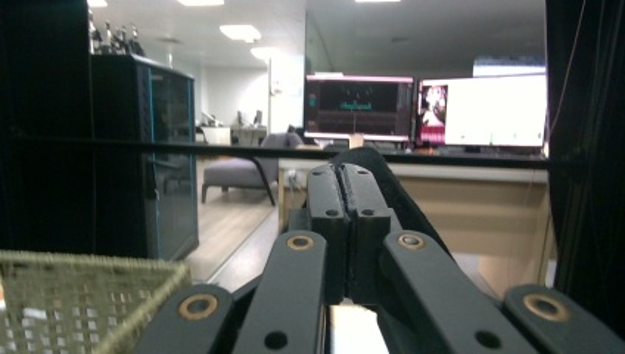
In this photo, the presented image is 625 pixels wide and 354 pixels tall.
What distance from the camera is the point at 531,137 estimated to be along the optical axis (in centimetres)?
154.3

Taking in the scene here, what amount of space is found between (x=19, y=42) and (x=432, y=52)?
15.861 ft

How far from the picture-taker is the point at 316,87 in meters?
1.784

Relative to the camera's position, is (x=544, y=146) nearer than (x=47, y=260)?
No

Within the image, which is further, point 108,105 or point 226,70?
point 226,70

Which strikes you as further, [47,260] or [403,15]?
[403,15]

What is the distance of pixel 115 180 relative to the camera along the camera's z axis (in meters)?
1.355

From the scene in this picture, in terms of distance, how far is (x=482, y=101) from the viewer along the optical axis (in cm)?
160.9

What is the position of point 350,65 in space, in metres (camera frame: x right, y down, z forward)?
(0.608, -1.761, 5.076)

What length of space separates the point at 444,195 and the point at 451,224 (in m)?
0.144

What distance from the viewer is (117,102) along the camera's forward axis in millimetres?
1334

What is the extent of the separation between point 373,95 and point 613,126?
3.445 ft

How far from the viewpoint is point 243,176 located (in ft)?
10.818

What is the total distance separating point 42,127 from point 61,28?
1.223 ft

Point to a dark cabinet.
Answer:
(142,157)

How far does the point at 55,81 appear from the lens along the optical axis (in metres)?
1.167

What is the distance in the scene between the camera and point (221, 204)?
3382 millimetres

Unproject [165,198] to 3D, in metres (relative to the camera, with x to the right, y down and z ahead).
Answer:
(-0.750, 0.111, 1.643)
